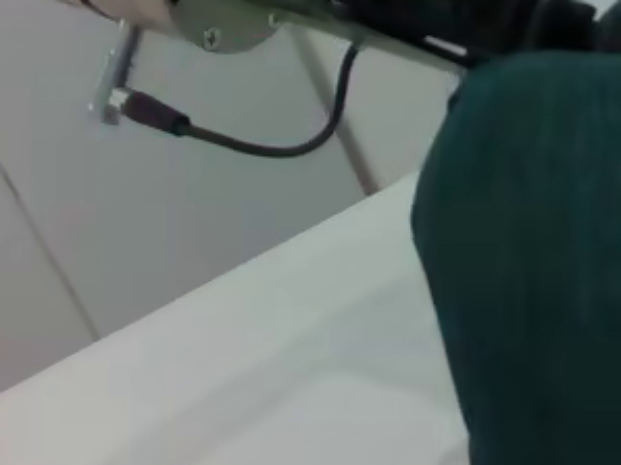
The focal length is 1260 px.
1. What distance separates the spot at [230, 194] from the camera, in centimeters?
Estimated at 163.2 cm.
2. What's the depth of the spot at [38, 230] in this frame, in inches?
The camera is 62.5 in from the spot at [38, 230].
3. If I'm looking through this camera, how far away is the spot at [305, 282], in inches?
The depth is 28.8 in.
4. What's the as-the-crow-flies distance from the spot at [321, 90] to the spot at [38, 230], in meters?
The distance is about 0.387 m.
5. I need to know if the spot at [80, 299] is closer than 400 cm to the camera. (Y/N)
Y
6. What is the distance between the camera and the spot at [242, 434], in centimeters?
Estimated at 58.8 cm.
